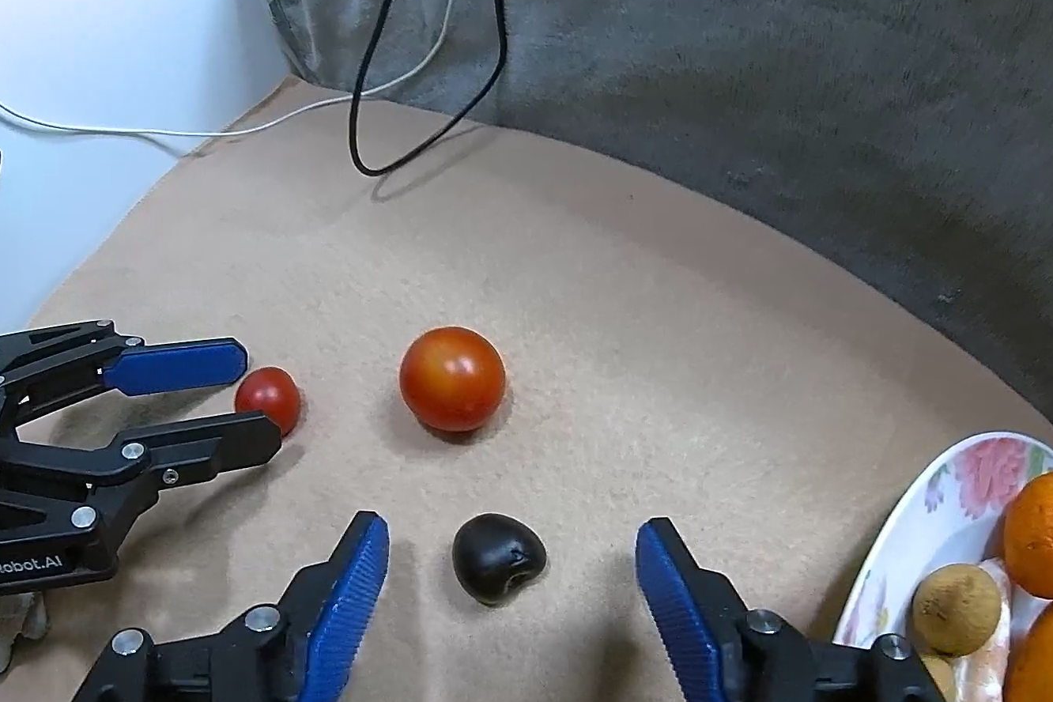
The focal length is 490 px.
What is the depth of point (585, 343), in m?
0.164
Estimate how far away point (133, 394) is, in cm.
14.7
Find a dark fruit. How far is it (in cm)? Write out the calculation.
Position in the image: (497, 555)
Edges: (467, 522), (522, 587)
Size in the image = √((522 − 467)² + (587 − 522)²) = 85 px
Actual size ≈ 2.2 cm
Depth = focal length × actual size / size in the image = 490 × 2.2 / 85 = 12.7 cm
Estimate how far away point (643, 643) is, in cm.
11.4
